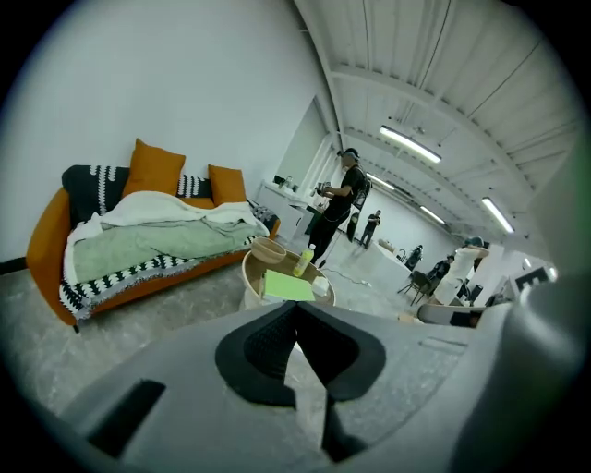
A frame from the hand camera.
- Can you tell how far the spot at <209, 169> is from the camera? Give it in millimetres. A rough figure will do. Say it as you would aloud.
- One thousand ninety-five millimetres
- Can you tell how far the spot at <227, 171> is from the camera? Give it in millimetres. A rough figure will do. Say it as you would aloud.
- One thousand two hundred thirty-one millimetres
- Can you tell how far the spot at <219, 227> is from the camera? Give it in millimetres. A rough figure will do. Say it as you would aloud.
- Nine hundred fifty-five millimetres
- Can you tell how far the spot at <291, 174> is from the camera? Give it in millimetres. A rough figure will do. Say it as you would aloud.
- Two thousand eight hundred twenty-nine millimetres
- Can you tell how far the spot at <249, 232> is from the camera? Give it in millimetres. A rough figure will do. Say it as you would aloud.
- One thousand one hundred thirty-eight millimetres
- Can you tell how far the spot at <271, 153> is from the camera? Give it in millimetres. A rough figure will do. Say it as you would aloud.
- One thousand seven hundred thirty-three millimetres
